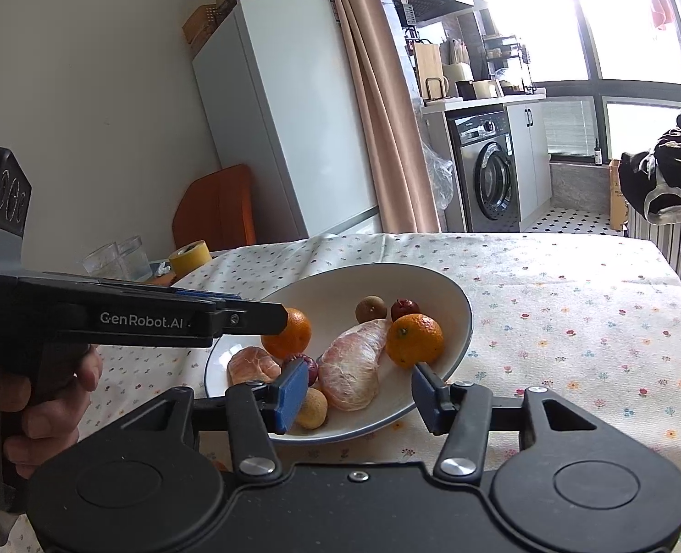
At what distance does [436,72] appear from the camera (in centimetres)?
145.9

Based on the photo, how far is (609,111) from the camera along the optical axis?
1.68m

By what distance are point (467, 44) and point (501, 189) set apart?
144.9 centimetres

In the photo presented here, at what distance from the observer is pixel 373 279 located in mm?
323

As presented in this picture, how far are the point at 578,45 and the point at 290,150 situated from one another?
2.35m

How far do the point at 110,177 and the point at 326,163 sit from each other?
34.73 inches

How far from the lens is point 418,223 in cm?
132.1

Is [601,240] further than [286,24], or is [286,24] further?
[286,24]

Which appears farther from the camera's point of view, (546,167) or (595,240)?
(546,167)

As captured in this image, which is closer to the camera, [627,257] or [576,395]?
[576,395]

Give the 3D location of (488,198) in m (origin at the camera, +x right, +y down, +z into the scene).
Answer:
(0.792, -0.425, 1.693)

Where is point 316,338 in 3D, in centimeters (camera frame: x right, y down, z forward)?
(-2.2, 5.5, 30.2)

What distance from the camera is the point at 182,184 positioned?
1316 millimetres

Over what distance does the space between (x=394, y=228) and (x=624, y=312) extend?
1103 mm

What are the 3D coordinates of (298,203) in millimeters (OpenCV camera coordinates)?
(-134, -232, 1071)

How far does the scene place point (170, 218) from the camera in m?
1.31

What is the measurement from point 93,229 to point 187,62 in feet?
2.67

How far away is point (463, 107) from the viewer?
143.7cm

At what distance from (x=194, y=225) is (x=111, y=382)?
1042mm

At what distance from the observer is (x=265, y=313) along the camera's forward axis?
163 mm

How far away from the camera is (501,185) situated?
5.751 feet

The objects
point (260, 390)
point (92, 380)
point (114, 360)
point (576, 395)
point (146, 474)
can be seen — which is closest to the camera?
point (146, 474)

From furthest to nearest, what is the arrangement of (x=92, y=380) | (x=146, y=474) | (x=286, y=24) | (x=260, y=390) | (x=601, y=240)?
1. (x=286, y=24)
2. (x=601, y=240)
3. (x=92, y=380)
4. (x=260, y=390)
5. (x=146, y=474)
